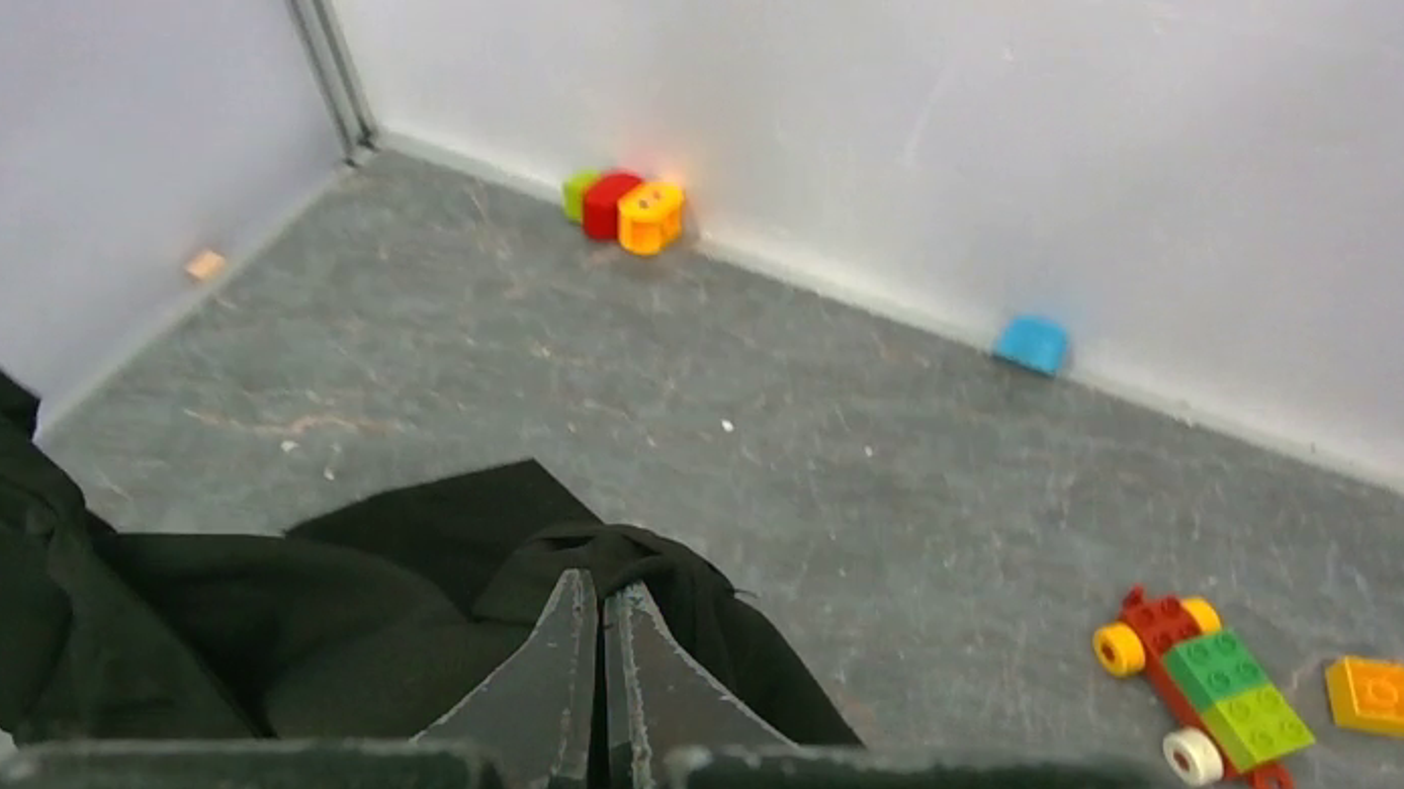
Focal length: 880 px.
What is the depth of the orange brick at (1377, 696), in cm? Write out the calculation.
Physical size: about 3.9 cm
Endpoints: (1377, 660), (1377, 735)
Size in pixels = 735 - 660 = 75 px
Depth = focal length * physical size / size in pixels = 880 * 3.9 / 75 = 45.8 cm
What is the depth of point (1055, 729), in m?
0.48
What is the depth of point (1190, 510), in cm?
54.5
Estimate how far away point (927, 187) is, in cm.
59.9
